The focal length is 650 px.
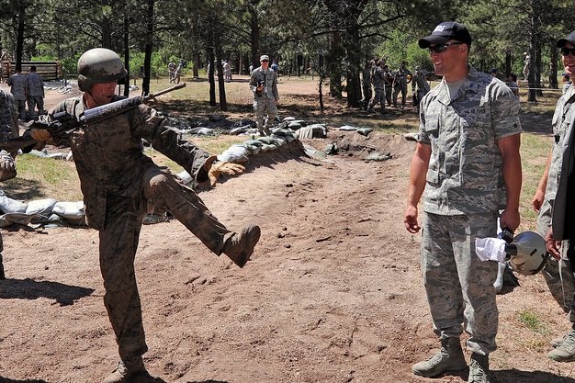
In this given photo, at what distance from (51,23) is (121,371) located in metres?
22.5

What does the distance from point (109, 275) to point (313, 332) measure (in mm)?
1665

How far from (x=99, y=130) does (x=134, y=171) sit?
32cm

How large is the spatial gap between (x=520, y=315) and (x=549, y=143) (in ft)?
39.7

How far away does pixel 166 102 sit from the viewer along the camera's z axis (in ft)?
93.5

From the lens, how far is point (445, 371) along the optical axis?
4065 mm

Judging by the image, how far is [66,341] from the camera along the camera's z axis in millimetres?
4753

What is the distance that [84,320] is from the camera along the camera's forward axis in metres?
5.16

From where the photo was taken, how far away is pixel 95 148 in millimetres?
3758

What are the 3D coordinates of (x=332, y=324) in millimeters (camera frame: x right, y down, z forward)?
(333, 1003, 4924)

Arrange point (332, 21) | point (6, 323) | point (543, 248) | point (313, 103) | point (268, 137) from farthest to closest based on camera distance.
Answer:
point (313, 103) → point (332, 21) → point (268, 137) → point (6, 323) → point (543, 248)

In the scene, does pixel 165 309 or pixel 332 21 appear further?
pixel 332 21

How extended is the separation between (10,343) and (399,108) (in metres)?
22.9

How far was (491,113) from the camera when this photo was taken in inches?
144

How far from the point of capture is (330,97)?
29385 millimetres

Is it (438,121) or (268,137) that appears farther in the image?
(268,137)

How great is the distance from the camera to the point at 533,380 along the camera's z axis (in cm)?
406

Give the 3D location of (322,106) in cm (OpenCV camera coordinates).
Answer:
(133, -325, 2501)

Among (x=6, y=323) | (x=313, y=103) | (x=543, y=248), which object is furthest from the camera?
(x=313, y=103)

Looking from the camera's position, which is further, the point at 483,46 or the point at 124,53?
the point at 483,46

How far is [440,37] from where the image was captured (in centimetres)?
368

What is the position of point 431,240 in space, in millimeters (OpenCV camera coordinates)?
(848, 289, 3915)

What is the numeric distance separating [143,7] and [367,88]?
343 inches
